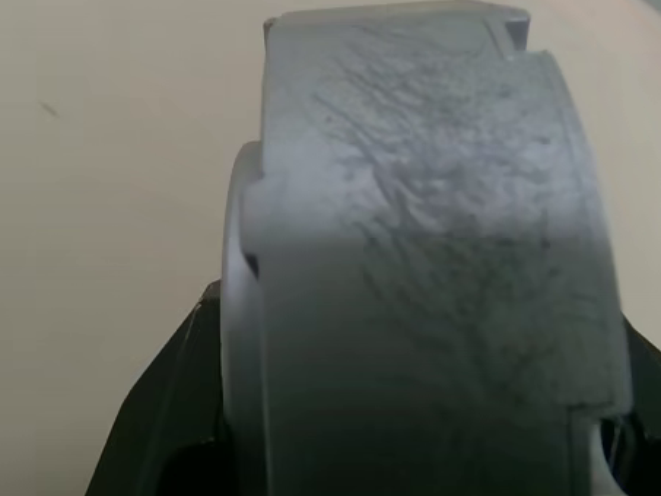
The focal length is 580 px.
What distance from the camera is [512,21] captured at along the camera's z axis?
77 millimetres

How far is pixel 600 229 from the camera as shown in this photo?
6.4 cm

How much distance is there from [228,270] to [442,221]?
2.4 cm

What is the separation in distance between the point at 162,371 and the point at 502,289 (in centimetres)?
4.3

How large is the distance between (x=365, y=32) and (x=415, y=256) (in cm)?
3.0

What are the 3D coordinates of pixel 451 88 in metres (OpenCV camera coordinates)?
(0.014, -0.019, 0.067)

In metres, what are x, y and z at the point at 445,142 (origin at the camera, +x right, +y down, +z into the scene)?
(0.013, -0.012, 0.064)

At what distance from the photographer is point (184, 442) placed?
0.062 metres

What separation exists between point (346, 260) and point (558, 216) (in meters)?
0.024

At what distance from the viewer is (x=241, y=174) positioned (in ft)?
0.212

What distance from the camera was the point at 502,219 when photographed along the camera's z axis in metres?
0.062

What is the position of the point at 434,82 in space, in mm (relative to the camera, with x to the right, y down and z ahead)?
(12, -20, 67)

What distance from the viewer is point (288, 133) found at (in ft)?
0.211

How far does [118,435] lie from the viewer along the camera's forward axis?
2.56 inches

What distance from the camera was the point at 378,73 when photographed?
0.068 meters

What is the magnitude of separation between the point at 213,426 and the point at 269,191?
27mm

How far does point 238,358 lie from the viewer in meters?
0.064
